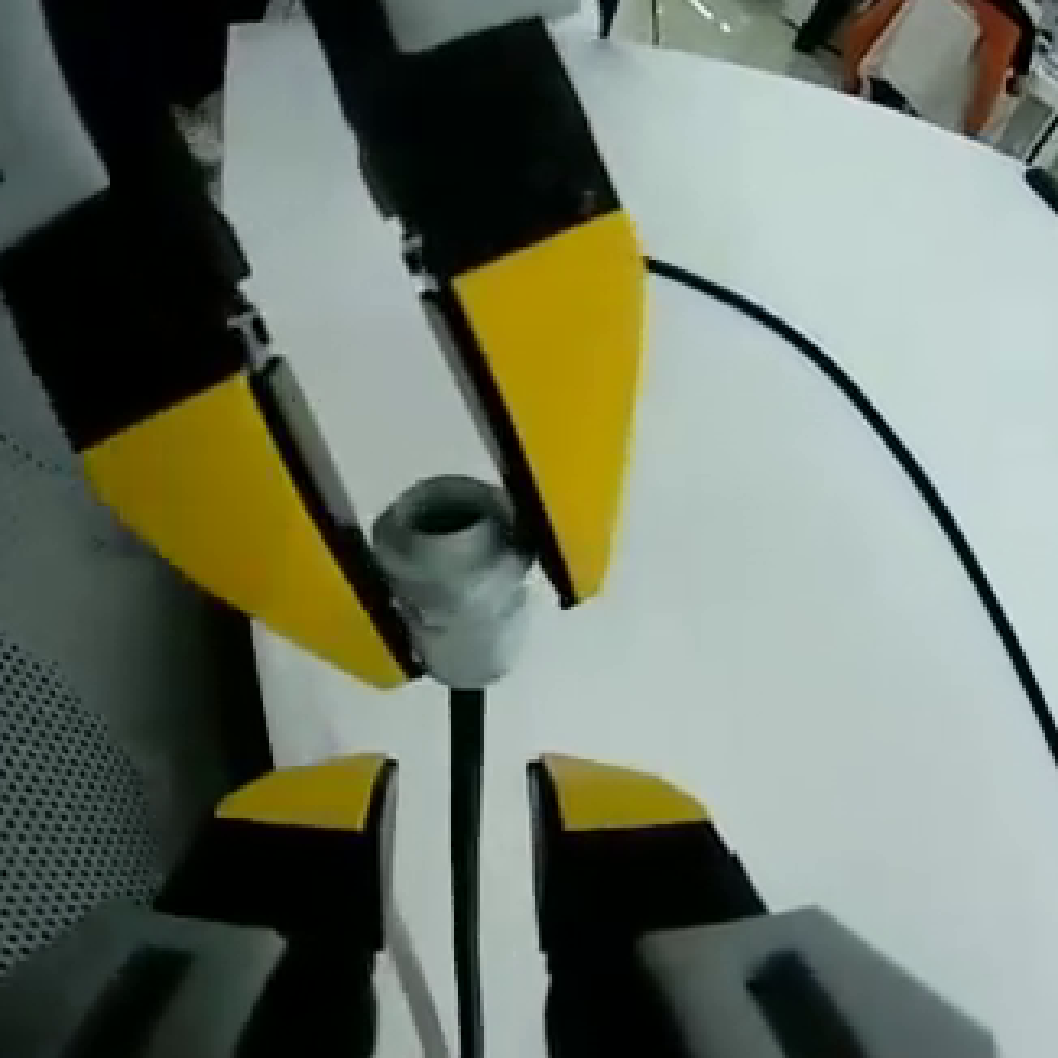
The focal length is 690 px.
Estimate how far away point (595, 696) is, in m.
0.212
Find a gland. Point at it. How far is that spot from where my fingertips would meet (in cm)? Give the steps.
Where the fingertips would meet: at (497, 776), depth ≈ 12.5 cm
Gland: at (446, 576), depth ≈ 8.4 cm
Ahead = object depth - fingertip depth = 8.4 - 12.5 = -4.1 cm
Right of the fingertips ≈ -0.8 cm
Down from the fingertips ≈ -4.8 cm
Distance = sqrt(ahead^2 + right^2 + down^2) = sqrt((-4.1)^2 + (-0.8)^2 + (-4.8)^2) = 6.4 cm
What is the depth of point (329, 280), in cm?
28.6
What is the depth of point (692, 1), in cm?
305.5
